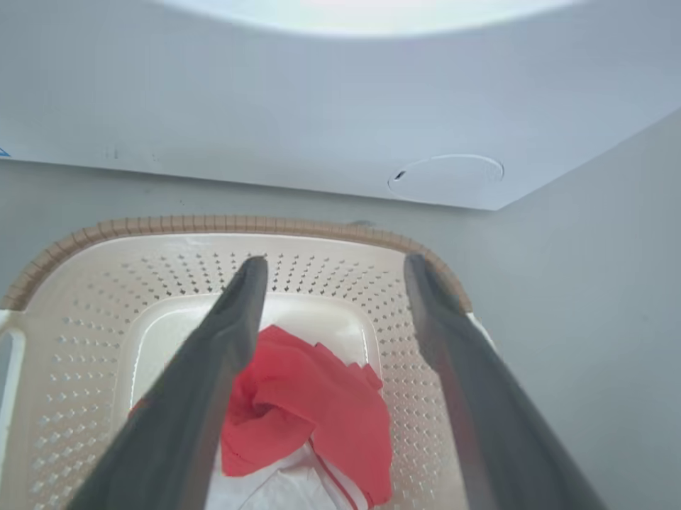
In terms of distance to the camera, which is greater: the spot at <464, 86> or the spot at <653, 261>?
spot at <653, 261>
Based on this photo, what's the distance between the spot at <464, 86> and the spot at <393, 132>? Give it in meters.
0.068
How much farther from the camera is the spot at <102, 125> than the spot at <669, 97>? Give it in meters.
0.048
